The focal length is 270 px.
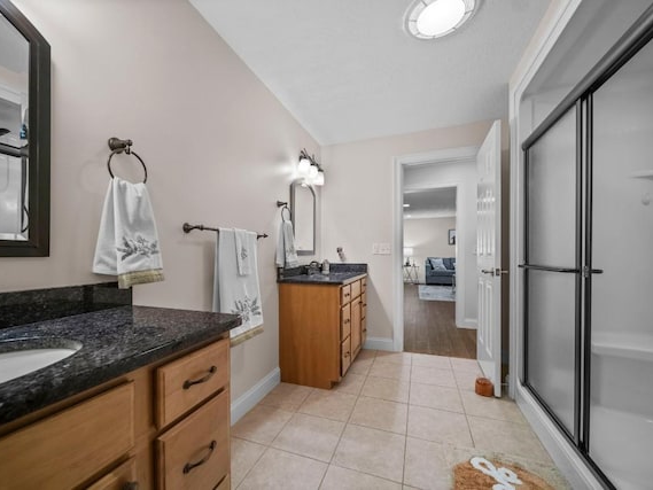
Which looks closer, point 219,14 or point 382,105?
point 219,14

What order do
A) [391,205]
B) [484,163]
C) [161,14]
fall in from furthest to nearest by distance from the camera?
[391,205] > [484,163] > [161,14]

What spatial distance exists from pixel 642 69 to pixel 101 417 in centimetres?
274

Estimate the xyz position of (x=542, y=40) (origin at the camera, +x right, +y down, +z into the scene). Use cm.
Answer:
(116, -111, 151)

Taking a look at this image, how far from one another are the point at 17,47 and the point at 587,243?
2.25 metres

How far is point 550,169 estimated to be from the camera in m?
1.79

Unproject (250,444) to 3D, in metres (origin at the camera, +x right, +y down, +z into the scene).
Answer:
(-0.41, 1.07, 1.45)

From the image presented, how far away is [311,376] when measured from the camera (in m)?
2.10

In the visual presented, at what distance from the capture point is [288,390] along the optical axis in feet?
6.66

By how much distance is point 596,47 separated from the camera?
1594 millimetres

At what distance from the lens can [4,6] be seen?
0.75 m

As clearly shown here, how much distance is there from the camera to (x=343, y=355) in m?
2.14

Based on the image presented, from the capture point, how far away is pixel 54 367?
1.57 ft

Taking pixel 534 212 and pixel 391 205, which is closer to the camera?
pixel 534 212

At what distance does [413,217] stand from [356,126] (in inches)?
278

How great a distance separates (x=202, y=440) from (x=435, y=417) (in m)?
1.51

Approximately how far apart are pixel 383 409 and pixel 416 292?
220 inches

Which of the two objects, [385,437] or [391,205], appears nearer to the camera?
[385,437]

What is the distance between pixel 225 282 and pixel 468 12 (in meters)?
1.93

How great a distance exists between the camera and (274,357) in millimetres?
2131

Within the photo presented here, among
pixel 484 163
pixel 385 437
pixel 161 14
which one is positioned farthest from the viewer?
pixel 484 163

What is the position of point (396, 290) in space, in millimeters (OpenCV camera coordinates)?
(730, 484, 2881)

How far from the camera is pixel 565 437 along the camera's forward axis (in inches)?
52.9
